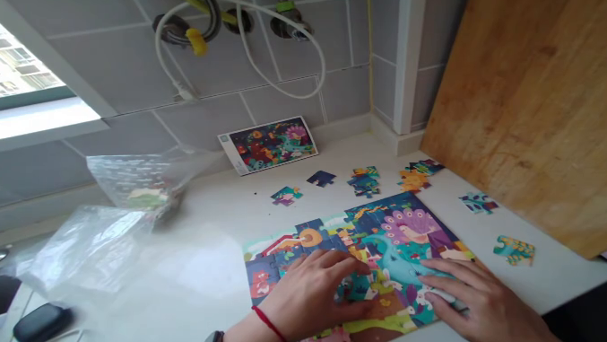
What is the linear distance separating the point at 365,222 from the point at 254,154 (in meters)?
0.30

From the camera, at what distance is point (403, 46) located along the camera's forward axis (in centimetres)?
40.0

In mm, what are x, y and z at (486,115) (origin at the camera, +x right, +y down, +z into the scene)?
(282, -111, 388)

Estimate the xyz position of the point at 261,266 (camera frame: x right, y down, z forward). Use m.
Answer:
(-0.057, 0.188, 0.440)

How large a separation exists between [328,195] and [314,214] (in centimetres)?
5.8

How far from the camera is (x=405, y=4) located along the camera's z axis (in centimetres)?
35.1

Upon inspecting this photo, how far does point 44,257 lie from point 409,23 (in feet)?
2.22

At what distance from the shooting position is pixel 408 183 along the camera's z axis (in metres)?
0.51

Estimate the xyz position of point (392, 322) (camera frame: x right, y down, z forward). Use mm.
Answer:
(111, 242, 337)

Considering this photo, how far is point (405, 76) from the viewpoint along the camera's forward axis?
44.2cm

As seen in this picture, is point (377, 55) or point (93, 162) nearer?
point (93, 162)

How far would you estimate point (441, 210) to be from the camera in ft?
1.47

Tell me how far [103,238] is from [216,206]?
173mm

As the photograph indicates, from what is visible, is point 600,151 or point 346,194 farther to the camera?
point 346,194

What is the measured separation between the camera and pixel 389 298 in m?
0.36

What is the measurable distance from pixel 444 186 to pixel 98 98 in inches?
24.01

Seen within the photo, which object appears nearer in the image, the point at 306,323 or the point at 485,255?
the point at 306,323

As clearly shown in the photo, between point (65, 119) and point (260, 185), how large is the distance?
1.124 feet

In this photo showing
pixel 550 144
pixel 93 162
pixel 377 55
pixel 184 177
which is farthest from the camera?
pixel 184 177

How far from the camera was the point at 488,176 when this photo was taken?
1.430 feet

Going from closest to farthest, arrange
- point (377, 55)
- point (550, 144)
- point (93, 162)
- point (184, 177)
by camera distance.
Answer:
point (550, 144), point (93, 162), point (377, 55), point (184, 177)

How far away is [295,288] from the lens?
1.049 ft

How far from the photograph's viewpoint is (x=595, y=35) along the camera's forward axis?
231 mm
